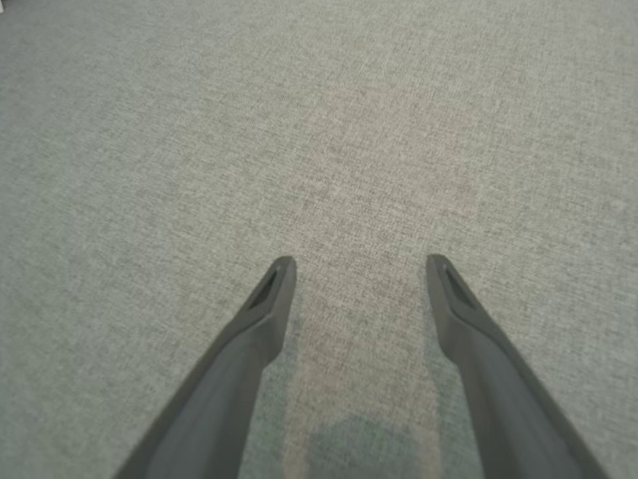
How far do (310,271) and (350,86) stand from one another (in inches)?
3.68

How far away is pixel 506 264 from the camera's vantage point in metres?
0.110

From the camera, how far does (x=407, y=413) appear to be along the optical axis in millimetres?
98

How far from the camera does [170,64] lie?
0.178 meters

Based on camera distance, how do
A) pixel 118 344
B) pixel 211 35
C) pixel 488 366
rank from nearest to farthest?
1. pixel 488 366
2. pixel 118 344
3. pixel 211 35

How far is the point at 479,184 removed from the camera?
12.3 cm

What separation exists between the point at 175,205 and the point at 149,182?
0.019 m

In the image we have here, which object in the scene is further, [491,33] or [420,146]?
[491,33]

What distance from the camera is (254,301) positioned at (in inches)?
3.51

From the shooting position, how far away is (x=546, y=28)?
16.3 cm

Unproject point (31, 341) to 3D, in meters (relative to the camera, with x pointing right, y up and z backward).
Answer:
(-0.109, -0.039, -0.130)

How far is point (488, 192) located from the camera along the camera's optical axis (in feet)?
0.399

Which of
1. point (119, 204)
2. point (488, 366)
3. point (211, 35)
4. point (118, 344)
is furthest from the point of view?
point (211, 35)

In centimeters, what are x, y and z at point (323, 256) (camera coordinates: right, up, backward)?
(0.2, -0.6, -12.0)

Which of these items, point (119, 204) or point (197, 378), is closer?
point (197, 378)

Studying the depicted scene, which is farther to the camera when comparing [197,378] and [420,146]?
[420,146]

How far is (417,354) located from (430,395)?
0.012 metres

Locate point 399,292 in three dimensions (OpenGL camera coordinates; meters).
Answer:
(0.028, -0.018, -0.111)

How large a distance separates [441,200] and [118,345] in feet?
0.428

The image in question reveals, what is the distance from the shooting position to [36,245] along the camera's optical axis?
14.4cm

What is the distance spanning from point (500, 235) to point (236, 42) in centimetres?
16.8

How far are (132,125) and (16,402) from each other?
0.403ft

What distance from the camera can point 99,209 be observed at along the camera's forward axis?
14.5cm
